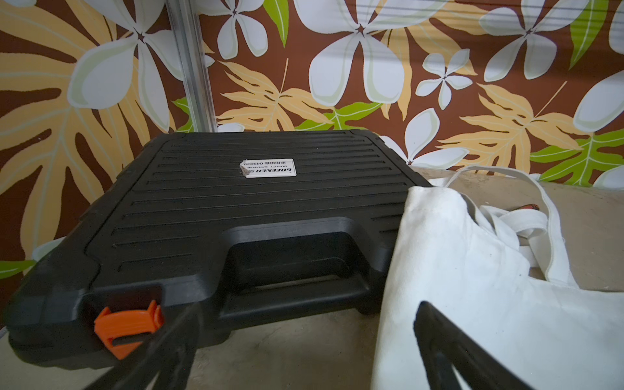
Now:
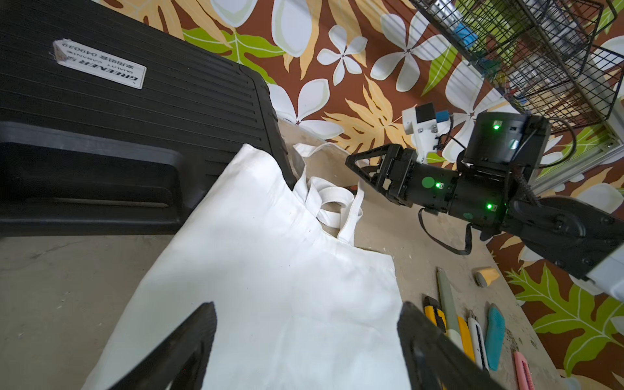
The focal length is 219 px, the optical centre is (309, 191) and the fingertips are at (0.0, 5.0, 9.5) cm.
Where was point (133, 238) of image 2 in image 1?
[320, 316]
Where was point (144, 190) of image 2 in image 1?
[321, 264]
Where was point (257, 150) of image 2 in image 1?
[430, 189]
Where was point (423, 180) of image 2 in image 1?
out of view
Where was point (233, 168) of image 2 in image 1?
[413, 215]
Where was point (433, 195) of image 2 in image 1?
out of view
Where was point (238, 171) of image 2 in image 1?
[423, 216]
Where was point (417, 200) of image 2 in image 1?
out of view
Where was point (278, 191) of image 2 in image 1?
[468, 229]
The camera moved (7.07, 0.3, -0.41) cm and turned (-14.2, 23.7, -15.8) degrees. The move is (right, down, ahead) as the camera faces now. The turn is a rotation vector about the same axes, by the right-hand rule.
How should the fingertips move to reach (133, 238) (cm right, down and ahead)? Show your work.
Match in image 1: (320, 316)
Lens distortion: small
Corrected for the turn = (320, 316) rotated by (14.2, -23.7, 15.8) degrees = (202, 246)
Parallax in x = 202 - 133 = 69 px
Pixels from centre = 202 - 309 = -107 px
Depth = (focal length · move right - pixels from centre · move ahead) / parallax = (219 · 7.07 - (-107) · (-0.41)) / 69 = (1548.33 - 43.87) / 69 = 1504.46 / 69 = 21.8 cm
Right of the camera ≈ -17.6 cm
Down from the camera ≈ 4.4 cm
From the fingertips = (right, down, depth) - fingertips = (-17.6, 4.4, 21.8) - (0.0, 5.0, 9.5) = (-17.6, -0.6, 12.3) cm
Would closing now pinch that exact spot? no
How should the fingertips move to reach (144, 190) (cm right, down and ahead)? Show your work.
Match in image 1: (321, 264)
Lens distortion: small
Corrected for the turn = (321, 264) rotated by (14.2, -23.7, 15.8) degrees = (215, 198)
Parallax in x = 215 - 144 = 71 px
Pixels from centre = 215 - 309 = -94 px
Depth = (focal length · move right - pixels from centre · move ahead) / parallax = (219 · 7.07 - (-94) · (-0.41)) / 71 = (1548.33 - 38.54) / 71 = 1509.79 / 71 = 21.3 cm
Right of the camera ≈ -16.2 cm
Down from the camera ≈ -0.1 cm
From the fingertips = (right, down, depth) - fingertips = (-16.2, -0.1, 21.3) - (0.0, 5.0, 9.5) = (-16.2, -5.1, 11.8) cm
Would closing now pinch that exact spot? no
